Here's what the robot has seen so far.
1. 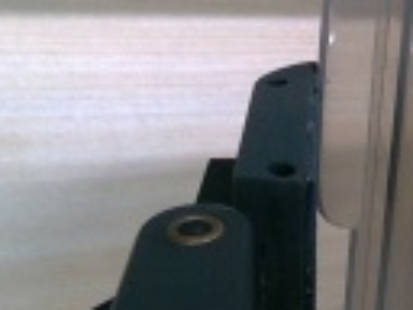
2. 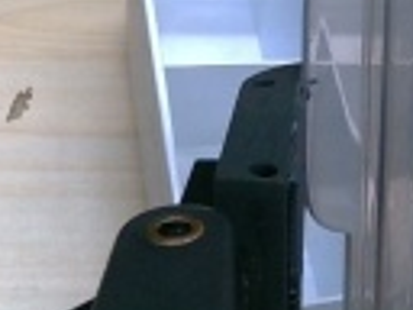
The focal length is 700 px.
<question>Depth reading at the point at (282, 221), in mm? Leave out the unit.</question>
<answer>80</answer>
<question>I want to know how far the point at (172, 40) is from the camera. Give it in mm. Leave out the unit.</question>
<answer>298</answer>
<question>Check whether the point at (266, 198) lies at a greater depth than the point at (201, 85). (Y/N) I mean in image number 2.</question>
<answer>N</answer>
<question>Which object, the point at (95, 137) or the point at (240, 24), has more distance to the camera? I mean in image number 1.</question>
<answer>point at (240, 24)</answer>
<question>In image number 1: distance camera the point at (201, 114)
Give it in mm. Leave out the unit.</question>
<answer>183</answer>
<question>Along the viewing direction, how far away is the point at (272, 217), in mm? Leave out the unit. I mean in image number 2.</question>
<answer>80</answer>
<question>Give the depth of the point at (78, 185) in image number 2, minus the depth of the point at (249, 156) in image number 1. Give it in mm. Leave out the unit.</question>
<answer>178</answer>
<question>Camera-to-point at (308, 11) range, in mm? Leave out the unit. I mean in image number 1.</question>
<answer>208</answer>
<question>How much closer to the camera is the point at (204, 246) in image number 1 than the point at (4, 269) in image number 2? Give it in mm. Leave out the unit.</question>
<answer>172</answer>
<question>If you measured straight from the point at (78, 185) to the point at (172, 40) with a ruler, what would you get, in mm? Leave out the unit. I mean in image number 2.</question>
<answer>75</answer>
